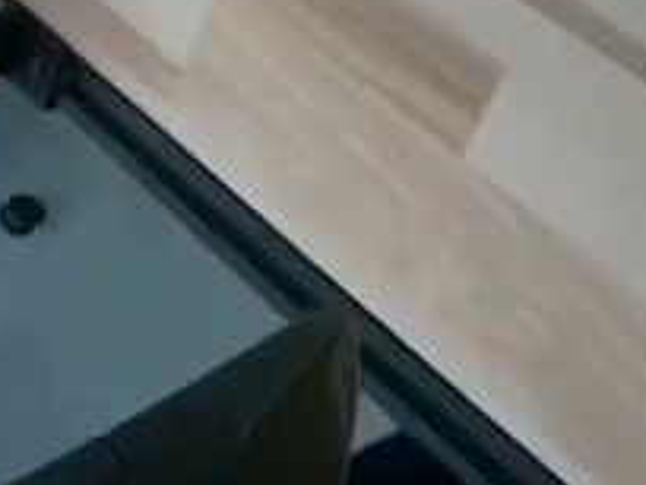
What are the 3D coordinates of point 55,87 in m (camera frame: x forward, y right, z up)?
(0.376, -0.090, 0.054)

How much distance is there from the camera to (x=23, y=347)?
2.48 m

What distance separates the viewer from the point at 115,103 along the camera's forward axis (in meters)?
0.36

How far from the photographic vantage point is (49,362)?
2422 millimetres

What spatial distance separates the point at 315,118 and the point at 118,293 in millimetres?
1952

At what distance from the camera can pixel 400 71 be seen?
27.8cm

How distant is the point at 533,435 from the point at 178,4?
172 mm

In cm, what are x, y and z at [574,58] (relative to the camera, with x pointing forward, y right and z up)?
(24.2, 6.1, 4.4)

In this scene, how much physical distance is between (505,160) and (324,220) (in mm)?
66

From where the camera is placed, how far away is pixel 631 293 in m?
0.24

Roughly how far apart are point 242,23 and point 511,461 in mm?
149

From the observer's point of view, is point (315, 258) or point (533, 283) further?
point (315, 258)

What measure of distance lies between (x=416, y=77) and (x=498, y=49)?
0.03 meters

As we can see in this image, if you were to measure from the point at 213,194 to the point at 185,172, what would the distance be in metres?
0.01

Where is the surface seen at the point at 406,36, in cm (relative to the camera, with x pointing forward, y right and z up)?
(27.5, 2.3, 5.5)

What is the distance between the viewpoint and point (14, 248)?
2.44m

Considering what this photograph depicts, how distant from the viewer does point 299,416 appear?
0.09 meters

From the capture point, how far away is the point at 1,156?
240.0cm

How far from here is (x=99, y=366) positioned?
2.30 metres
